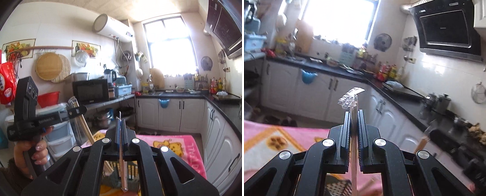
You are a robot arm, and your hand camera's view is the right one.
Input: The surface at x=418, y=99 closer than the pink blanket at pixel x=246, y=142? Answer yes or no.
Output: No.
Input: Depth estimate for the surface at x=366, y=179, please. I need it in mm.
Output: 480 millimetres.
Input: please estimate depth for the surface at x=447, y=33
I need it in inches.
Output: 42.1 inches.
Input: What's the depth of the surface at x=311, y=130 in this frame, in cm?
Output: 66.0 centimetres.
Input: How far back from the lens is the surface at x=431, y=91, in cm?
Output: 143.4 centimetres.
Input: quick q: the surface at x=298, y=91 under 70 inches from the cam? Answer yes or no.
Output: Yes.
